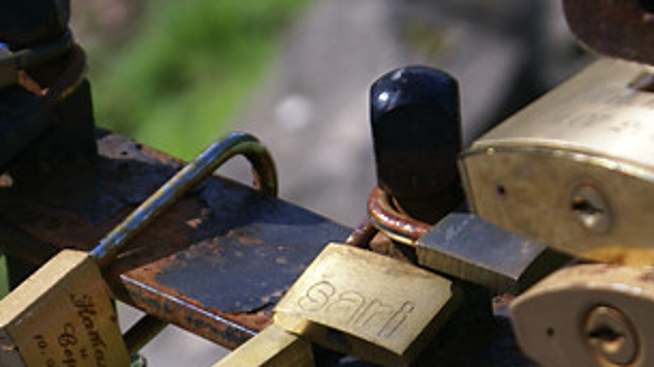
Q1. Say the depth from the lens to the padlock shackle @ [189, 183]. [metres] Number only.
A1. 0.622

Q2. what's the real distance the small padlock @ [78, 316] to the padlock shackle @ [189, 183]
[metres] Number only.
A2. 0.041

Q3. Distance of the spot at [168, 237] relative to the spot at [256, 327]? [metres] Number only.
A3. 0.045

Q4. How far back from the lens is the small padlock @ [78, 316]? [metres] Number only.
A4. 0.600

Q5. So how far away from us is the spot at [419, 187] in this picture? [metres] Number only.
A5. 0.567

